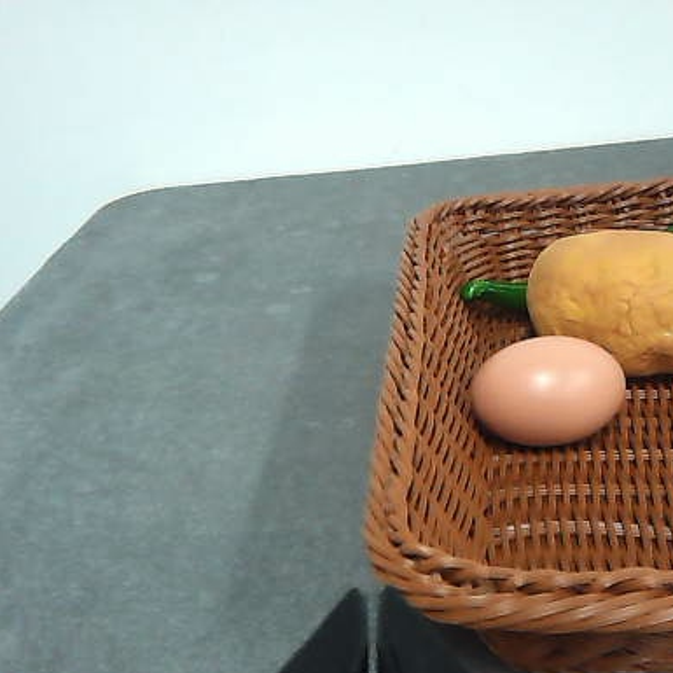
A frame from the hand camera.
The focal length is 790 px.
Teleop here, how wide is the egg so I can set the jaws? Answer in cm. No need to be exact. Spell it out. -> six centimetres
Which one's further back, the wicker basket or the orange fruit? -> the orange fruit
